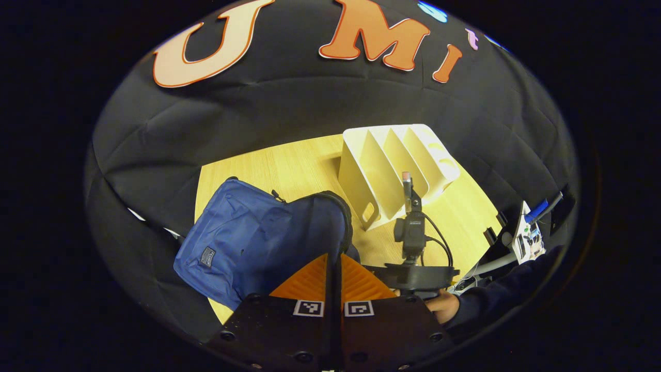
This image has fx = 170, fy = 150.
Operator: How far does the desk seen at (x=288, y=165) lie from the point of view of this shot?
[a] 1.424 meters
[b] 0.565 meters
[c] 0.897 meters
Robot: b
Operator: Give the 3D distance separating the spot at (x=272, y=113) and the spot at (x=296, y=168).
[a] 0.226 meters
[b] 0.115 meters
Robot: a
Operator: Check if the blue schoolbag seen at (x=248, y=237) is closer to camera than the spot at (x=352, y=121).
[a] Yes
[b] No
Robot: a
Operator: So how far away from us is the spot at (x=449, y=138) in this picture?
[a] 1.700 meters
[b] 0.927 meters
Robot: b
